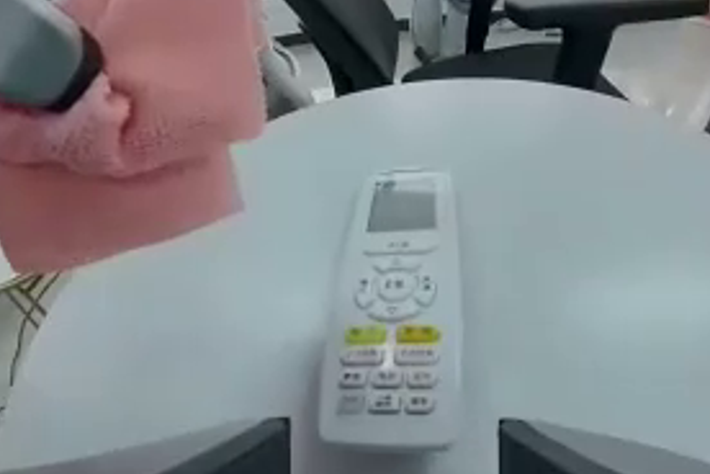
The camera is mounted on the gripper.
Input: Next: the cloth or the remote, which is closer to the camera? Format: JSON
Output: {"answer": "cloth"}
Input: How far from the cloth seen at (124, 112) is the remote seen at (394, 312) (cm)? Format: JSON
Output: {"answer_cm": 11.7}
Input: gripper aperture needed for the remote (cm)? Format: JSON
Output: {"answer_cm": 5.1}
